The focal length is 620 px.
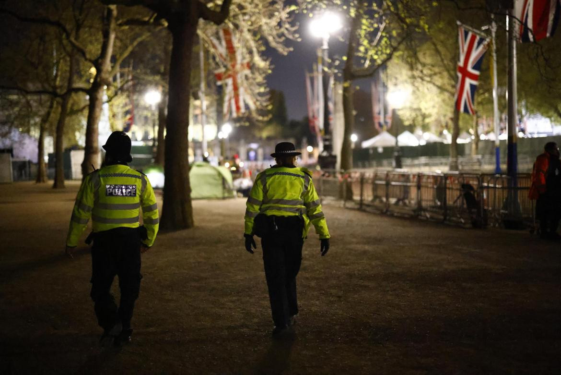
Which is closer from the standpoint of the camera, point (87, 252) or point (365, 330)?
point (365, 330)

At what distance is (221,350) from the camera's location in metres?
5.42

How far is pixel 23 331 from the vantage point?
6082 mm

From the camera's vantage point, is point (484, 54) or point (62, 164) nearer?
point (484, 54)

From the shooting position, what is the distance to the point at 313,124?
6262 centimetres

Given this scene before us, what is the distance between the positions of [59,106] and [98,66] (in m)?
20.6

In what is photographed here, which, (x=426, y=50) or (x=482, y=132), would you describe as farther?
(x=482, y=132)

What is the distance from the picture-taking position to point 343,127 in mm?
26141

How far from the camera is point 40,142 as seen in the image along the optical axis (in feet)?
126

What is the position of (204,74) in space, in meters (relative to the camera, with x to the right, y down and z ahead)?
(-4.79, -7.18, 39.03)

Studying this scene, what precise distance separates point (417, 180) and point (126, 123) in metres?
34.3

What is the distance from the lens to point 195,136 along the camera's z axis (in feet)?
259

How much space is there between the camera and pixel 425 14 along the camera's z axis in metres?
14.8

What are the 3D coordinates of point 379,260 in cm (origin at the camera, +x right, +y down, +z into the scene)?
(165, 121, 1028)

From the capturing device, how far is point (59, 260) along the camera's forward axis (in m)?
10.7

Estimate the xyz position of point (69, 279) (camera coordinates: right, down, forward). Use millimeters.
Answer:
(-3045, 1323, 8891)

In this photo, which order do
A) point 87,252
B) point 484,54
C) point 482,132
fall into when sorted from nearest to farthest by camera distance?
point 87,252
point 484,54
point 482,132

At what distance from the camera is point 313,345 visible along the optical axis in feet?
18.1

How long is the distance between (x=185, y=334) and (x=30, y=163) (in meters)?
46.8

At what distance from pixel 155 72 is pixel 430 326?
37953mm

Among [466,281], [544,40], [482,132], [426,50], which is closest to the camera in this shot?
[466,281]

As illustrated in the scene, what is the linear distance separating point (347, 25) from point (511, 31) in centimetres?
1154

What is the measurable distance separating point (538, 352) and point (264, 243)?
2.55 m
